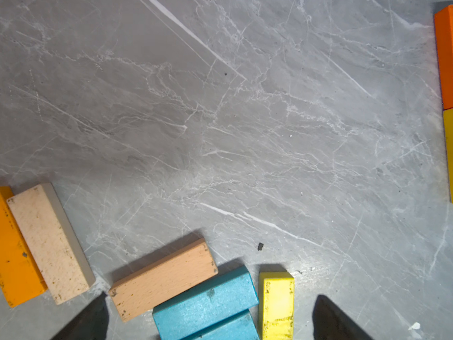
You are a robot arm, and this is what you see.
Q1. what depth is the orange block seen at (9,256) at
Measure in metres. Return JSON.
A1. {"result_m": 0.18}

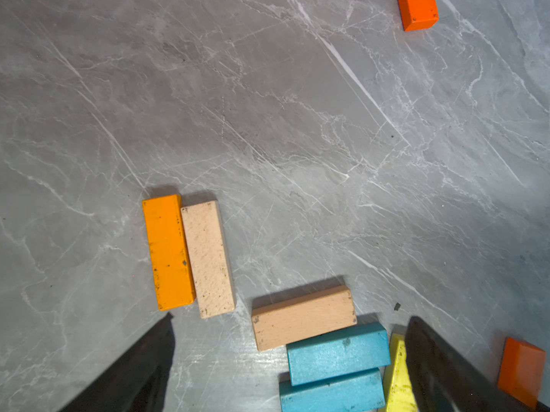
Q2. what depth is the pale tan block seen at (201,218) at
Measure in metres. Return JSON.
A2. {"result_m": 0.22}

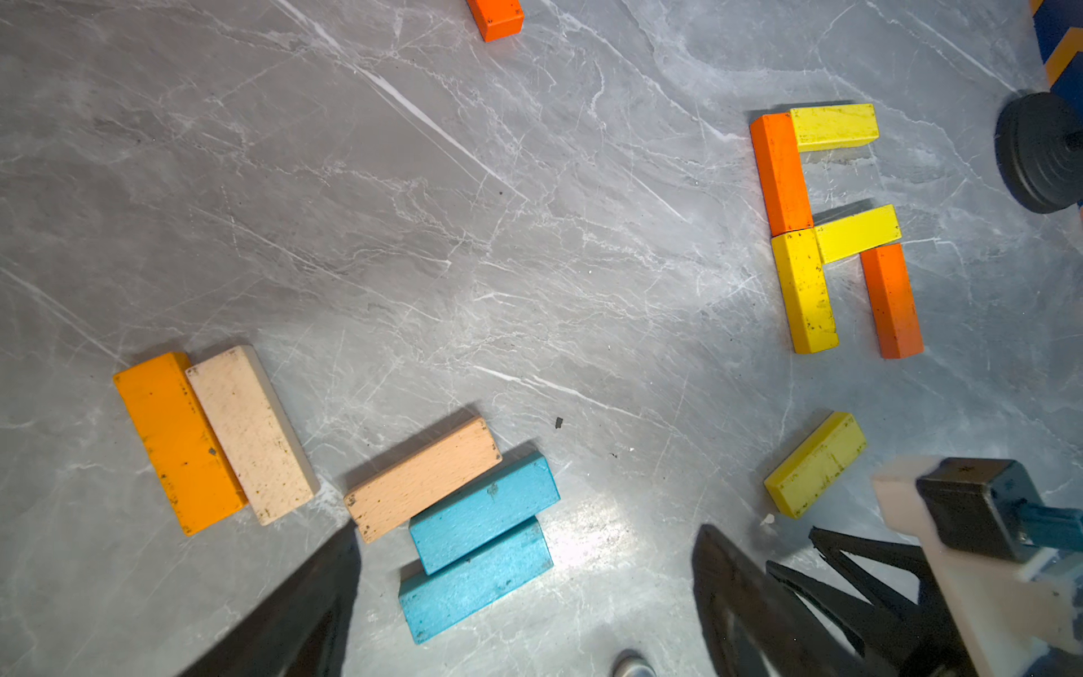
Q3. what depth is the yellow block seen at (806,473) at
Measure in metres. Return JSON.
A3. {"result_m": 0.29}

